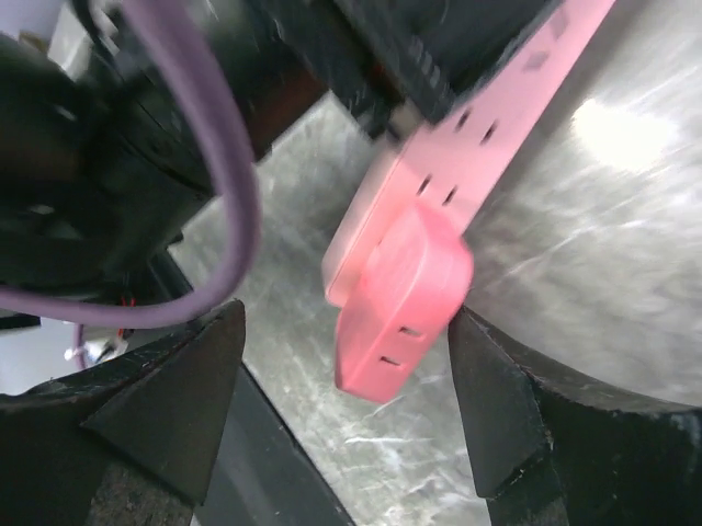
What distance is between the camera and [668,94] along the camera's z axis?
0.158 metres

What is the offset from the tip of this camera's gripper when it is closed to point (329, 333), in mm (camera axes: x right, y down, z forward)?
(-11, 23, 98)

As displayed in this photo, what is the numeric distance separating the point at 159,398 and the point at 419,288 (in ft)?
0.247

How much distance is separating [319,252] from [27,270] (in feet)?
0.463

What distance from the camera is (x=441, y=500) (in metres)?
0.214

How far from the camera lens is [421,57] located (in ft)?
0.391

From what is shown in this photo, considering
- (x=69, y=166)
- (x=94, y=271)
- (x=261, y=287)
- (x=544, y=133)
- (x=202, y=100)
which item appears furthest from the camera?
(x=261, y=287)

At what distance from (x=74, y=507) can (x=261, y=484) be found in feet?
0.774

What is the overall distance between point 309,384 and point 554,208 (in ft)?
0.542

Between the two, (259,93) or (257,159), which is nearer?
(259,93)

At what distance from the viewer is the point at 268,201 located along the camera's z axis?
0.884 feet

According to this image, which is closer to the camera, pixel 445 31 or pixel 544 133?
pixel 445 31

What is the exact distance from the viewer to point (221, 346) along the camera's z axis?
0.125 meters

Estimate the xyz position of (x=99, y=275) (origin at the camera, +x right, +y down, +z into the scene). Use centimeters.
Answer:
(-9.4, 0.5, 15.5)

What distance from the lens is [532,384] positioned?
80 mm

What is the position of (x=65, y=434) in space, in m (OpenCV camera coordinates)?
(-0.042, 0.025, 0.061)

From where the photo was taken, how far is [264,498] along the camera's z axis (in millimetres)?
276

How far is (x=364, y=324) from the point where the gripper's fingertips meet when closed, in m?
0.011

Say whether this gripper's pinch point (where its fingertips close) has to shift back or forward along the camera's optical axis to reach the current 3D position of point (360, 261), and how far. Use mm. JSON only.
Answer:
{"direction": "forward", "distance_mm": 30}

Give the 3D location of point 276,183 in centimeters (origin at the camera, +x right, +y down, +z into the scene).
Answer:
(-5.0, -4.7, 26.4)

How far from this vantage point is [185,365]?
101 mm

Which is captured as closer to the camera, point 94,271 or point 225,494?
point 94,271

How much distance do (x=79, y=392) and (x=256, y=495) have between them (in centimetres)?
24.6

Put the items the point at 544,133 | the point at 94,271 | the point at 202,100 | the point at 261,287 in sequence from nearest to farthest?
1. the point at 202,100
2. the point at 94,271
3. the point at 544,133
4. the point at 261,287

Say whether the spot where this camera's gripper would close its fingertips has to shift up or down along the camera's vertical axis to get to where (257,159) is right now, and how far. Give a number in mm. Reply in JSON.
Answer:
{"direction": "up", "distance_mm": 54}

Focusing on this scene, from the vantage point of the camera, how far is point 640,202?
164mm

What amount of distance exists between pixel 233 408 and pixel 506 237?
0.693 feet
